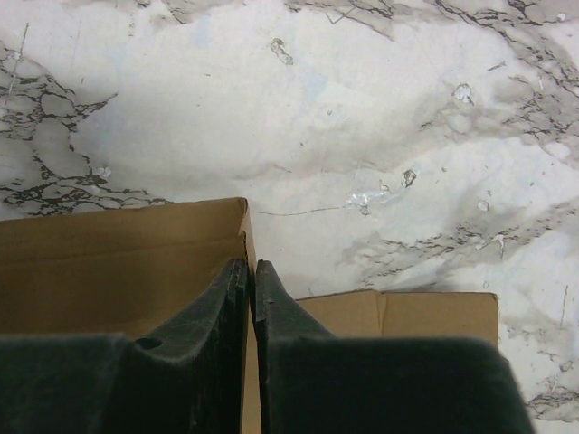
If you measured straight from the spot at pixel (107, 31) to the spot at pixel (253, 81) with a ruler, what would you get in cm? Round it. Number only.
6
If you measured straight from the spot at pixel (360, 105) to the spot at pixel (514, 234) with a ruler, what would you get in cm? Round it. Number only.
10
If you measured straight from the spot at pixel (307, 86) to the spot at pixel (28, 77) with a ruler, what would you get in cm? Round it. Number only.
11
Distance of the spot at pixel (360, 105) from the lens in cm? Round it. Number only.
17
